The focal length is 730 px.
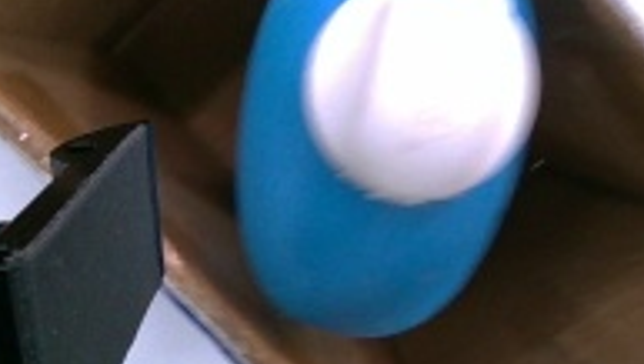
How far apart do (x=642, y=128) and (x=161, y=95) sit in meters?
0.183

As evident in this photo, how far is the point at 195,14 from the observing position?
28.4 cm

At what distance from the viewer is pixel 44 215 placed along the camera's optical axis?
0.075 m

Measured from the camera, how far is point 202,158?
262 mm

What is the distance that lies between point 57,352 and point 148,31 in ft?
0.739

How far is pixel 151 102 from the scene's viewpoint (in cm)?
26.6

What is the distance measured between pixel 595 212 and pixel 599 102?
6.0 cm

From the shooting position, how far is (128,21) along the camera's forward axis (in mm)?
269

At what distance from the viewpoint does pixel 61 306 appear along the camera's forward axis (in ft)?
0.247

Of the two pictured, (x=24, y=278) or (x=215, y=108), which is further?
(x=215, y=108)

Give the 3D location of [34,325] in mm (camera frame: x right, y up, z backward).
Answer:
(-27, -13, -69)

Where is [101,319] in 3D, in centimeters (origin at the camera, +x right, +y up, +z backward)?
(-2.6, -1.6, -8.6)

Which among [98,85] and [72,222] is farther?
[98,85]

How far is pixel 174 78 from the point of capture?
28.6 centimetres

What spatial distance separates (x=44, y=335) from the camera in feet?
0.234

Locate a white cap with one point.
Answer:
(382, 141)

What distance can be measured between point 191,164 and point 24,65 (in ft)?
0.299
